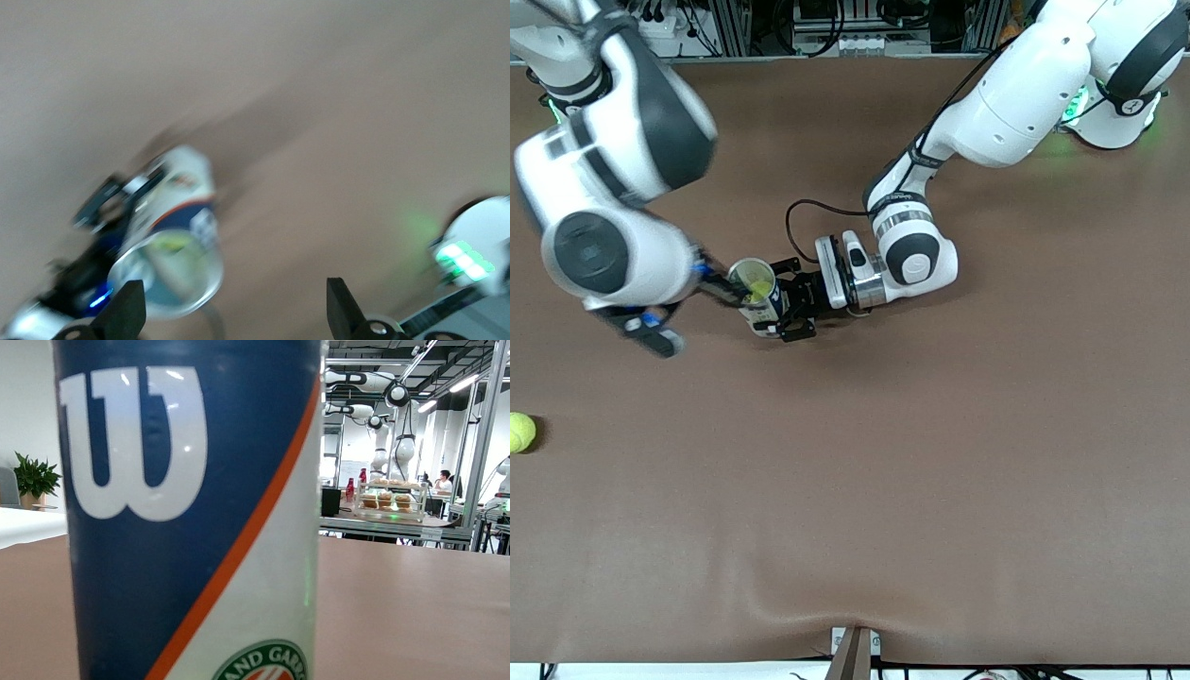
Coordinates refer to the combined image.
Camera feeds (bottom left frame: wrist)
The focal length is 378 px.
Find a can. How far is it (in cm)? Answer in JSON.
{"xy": [192, 535], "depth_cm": 7.3}
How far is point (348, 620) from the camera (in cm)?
47.4
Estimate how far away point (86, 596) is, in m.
0.083
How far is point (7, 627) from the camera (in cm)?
39.4
